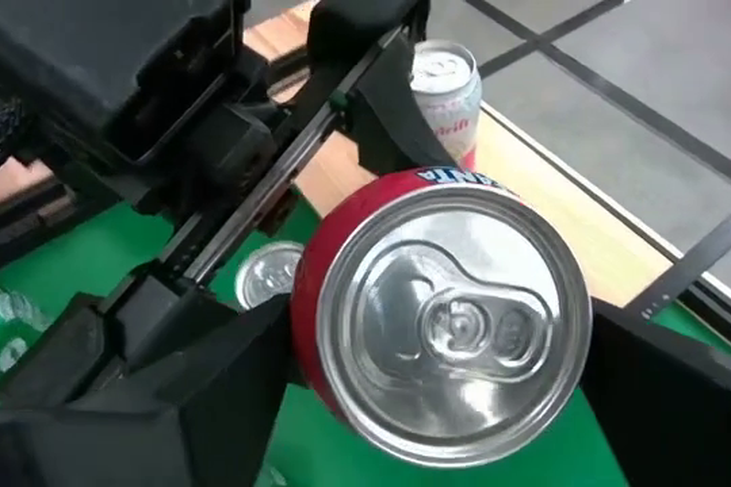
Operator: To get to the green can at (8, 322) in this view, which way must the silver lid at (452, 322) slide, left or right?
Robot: Left
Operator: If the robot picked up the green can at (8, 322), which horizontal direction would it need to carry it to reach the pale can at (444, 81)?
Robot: Right
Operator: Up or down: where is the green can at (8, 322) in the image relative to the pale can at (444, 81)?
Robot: Down
